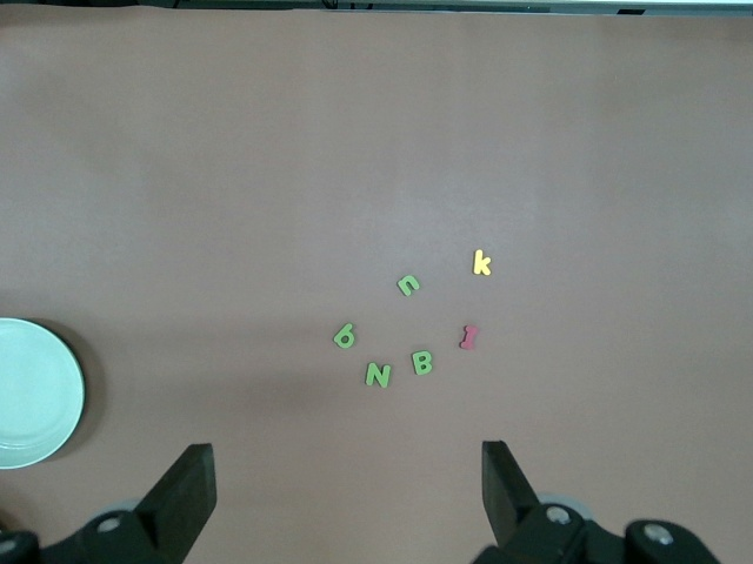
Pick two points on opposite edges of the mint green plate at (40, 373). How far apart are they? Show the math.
Physical size ~ 17.2 cm
Edges: (42, 328), (42, 458)
Size in pixels = 458 - 328 = 130 px
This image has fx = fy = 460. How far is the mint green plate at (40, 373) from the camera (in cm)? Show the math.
Depth = focal length * physical size / size in pixels = 460 * 17.2 / 130 = 60.9 cm
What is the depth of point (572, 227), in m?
0.635
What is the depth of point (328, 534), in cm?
63.8
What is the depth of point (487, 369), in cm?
63.8
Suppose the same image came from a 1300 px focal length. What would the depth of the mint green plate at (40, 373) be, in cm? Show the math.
Depth = focal length * physical size / size in pixels = 1300 * 17.2 / 130 = 172.0 cm
